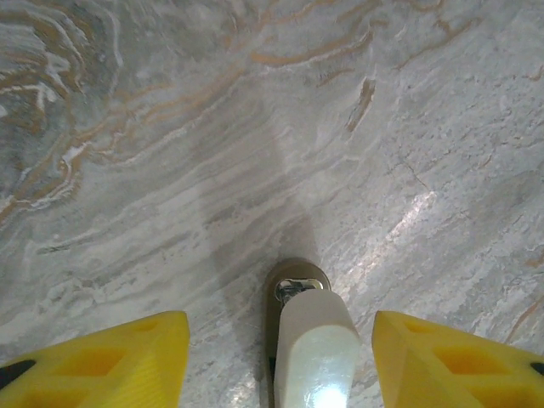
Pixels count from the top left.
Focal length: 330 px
1. Could you estimate how far the stapler at <310, 339> is from the camera? Roughly is fine.
9 centimeters
